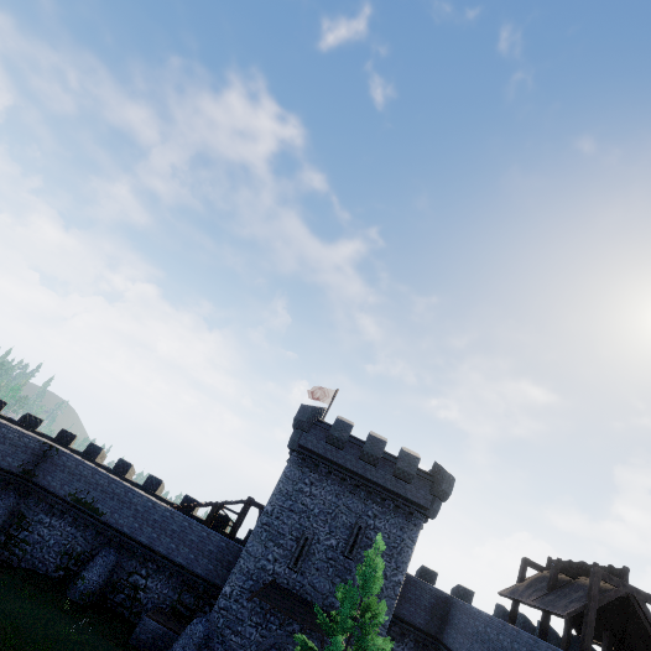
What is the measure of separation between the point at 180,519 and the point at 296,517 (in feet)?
29.0

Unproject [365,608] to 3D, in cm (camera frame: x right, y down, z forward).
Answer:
(185, 1285, 1741)

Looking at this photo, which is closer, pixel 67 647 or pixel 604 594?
pixel 604 594

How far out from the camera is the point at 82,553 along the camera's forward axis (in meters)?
27.5

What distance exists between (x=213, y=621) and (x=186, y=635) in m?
1.52

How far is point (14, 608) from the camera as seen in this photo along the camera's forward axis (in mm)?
20979

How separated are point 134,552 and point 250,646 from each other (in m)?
10.5

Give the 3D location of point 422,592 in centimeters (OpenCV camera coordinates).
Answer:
(659, 1812, 2586)

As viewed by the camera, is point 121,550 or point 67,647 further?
point 121,550

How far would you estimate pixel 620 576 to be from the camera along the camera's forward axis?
15.7 meters

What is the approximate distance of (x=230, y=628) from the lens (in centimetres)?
2284

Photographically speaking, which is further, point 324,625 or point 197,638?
point 197,638

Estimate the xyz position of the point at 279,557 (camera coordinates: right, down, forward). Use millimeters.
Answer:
(-2836, 14704, 24542)

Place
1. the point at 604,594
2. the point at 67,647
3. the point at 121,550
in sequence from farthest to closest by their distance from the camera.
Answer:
the point at 121,550 → the point at 67,647 → the point at 604,594

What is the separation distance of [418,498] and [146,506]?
62.9 feet

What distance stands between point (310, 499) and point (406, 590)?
8.98 m

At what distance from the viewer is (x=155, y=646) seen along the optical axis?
23.3 meters

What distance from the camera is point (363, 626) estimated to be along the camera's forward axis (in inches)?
652

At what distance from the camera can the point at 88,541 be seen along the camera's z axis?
27818 millimetres

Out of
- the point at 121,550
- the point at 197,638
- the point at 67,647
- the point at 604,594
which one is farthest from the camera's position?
the point at 121,550

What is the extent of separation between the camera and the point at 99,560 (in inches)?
1048

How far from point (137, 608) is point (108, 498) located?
24.4ft

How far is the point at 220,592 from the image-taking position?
26318 millimetres
